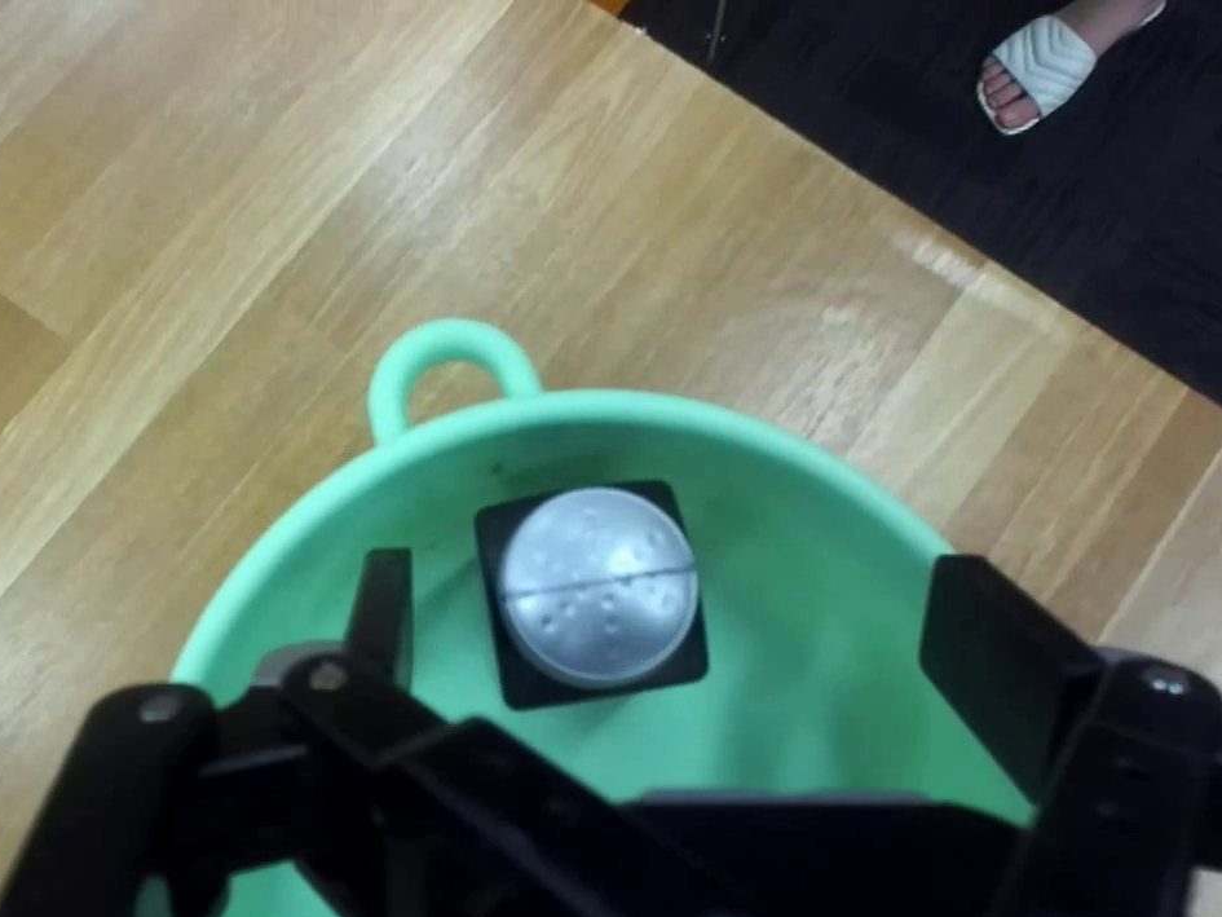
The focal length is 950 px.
width of the silver lid seen at (598, 580)?
Answer:
Best guess: 3.3 cm.
Camera-to-green bowl seen at (816, 713) range?
Answer:
The green bowl seen at (816, 713) sits about 19.9 cm away.
How far does the silver lid seen at (598, 580) lie from the point of view of this shot?
Answer:
Approximately 15.9 cm.
